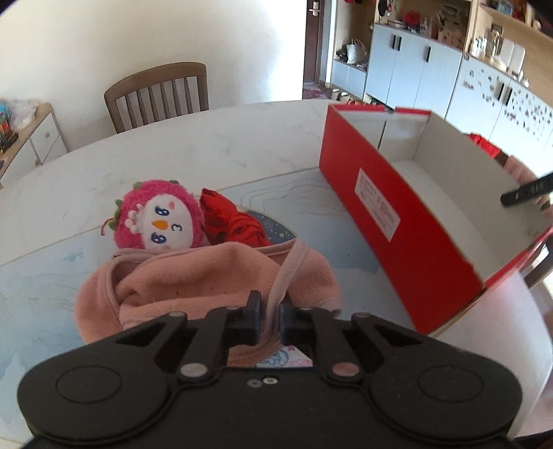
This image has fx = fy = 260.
Check whether the distance from the camera to the spot at <385, 177> exceeds 40 centimeters.
no
I want to know how far the spot at <160, 28> is from the camera. Answer in a sentence.
The distance between the lens and the spot at <160, 28> is 72.7 centimeters.
farther from camera: the spot at <123, 125> than the spot at <306, 115>?
yes
